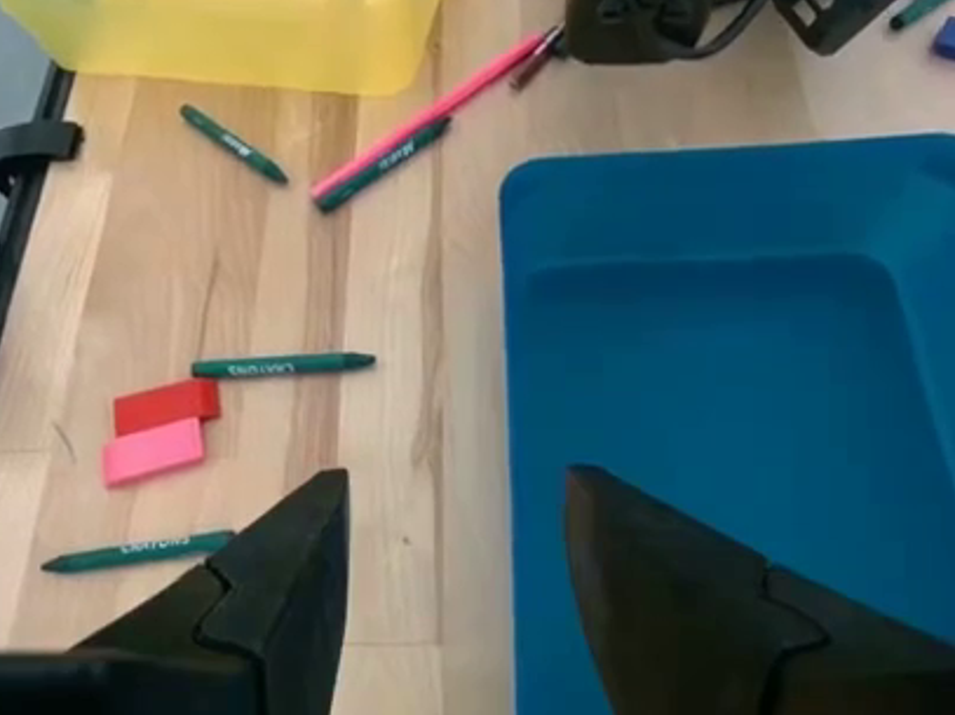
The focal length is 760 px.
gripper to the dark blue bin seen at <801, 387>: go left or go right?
right

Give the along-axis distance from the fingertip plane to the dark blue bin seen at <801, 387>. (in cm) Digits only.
20.0

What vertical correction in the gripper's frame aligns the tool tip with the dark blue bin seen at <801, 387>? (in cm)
down 6.4

